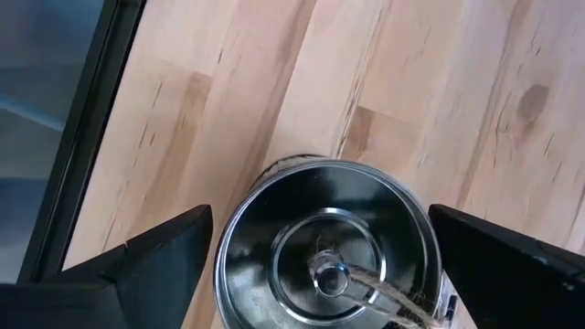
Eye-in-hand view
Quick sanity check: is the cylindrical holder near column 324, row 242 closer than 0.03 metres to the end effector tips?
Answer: Yes.
